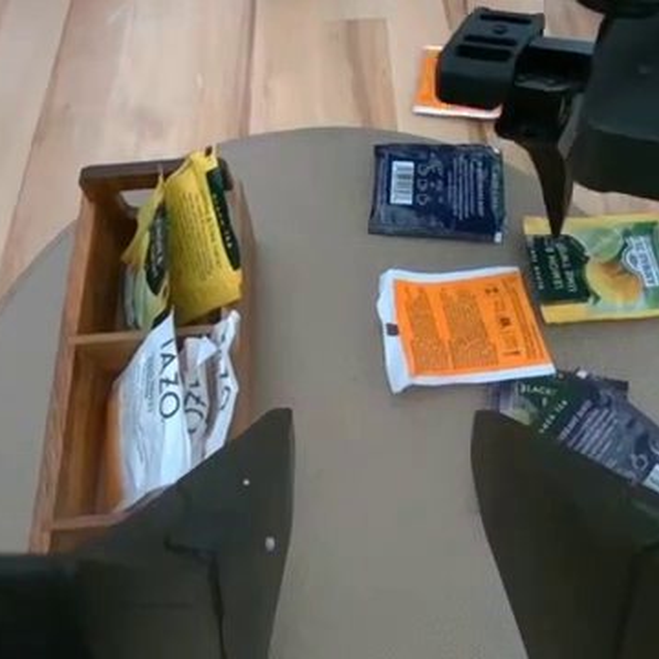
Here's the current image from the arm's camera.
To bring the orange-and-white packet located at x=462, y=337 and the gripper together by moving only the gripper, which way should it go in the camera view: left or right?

Right

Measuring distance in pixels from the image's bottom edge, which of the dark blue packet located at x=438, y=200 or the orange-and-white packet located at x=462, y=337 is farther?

The dark blue packet

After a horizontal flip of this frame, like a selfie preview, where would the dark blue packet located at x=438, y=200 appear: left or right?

Left

